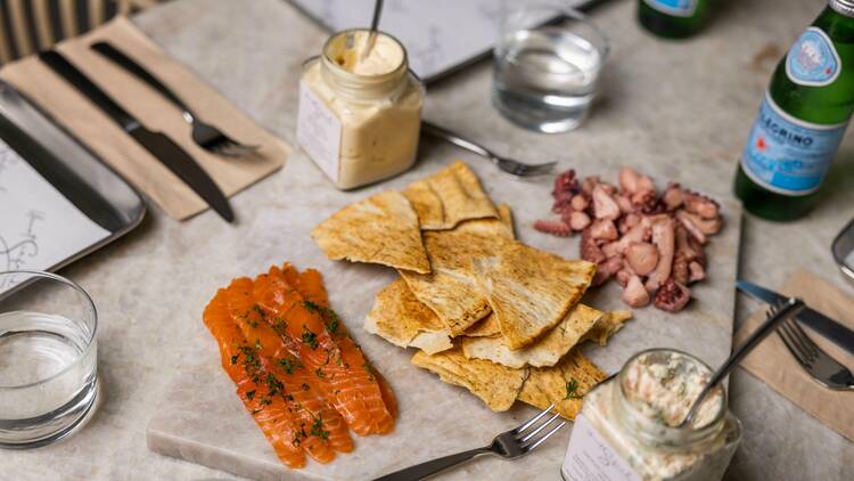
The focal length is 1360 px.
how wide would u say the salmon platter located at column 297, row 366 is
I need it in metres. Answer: 0.082 m
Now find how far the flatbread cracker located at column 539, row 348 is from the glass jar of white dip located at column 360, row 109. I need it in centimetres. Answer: 21.9 cm
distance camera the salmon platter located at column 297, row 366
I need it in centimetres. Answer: 87.9 cm
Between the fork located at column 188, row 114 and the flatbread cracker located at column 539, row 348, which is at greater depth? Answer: the fork
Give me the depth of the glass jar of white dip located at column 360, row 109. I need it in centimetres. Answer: 96.9 cm
